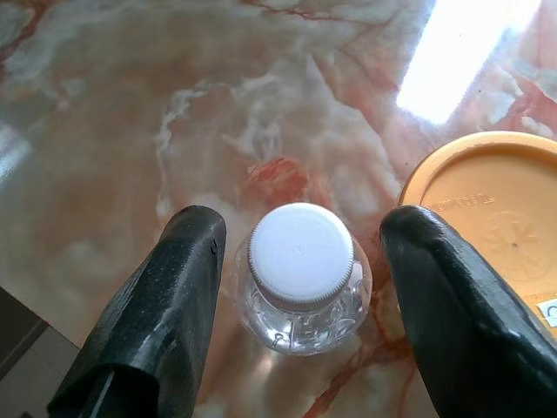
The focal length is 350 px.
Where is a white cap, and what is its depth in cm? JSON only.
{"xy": [300, 252], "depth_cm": 9.0}
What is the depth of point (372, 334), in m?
0.204
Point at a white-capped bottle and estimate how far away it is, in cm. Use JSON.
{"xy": [302, 272], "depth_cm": 8.7}
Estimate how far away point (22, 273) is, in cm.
22.8
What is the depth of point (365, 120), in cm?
26.3
